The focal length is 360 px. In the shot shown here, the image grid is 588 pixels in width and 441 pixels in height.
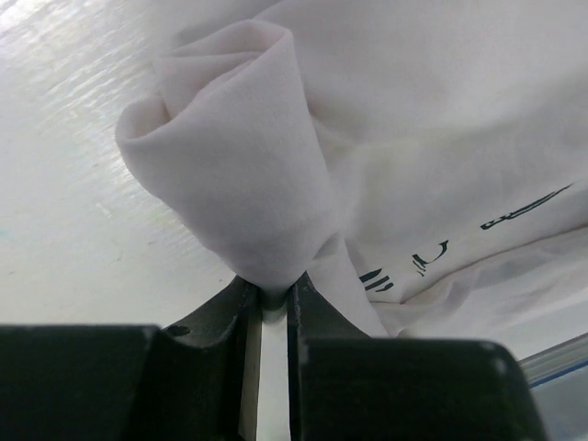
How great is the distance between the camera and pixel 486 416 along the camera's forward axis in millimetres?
29

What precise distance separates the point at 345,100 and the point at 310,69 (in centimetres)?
1.6

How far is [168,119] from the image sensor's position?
11.1 centimetres

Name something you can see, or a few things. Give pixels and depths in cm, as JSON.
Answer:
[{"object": "loose roll", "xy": [230, 156], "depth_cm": 10.6}]

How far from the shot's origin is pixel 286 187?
0.118 m

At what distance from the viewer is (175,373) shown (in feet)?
0.120

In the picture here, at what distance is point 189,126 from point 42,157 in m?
0.054

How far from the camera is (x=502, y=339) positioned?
285 mm

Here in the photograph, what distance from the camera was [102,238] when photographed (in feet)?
0.460

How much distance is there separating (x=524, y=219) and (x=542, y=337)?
178 mm

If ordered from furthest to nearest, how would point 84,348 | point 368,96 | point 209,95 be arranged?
point 368,96 → point 209,95 → point 84,348

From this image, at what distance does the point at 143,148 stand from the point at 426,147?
0.105 meters

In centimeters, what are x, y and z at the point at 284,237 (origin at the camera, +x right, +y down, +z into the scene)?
(-0.3, 0.5, 12.7)

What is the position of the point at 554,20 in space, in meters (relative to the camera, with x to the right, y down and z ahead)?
(0.086, -0.066, 0.117)

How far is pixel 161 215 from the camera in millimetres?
140

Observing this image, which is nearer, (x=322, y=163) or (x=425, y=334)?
(x=322, y=163)

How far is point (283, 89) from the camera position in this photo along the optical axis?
102 millimetres

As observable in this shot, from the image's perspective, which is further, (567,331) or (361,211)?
(567,331)
